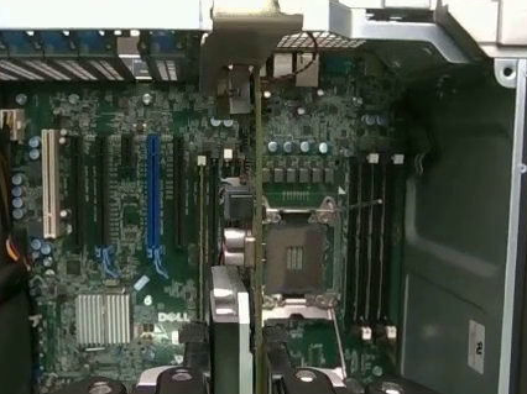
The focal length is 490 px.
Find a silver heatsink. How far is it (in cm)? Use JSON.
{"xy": [103, 316], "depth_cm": 39.6}
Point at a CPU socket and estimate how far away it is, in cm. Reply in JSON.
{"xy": [293, 261], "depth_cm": 40.0}
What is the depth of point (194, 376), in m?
0.11
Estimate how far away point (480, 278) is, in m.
0.29
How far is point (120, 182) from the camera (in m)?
0.39
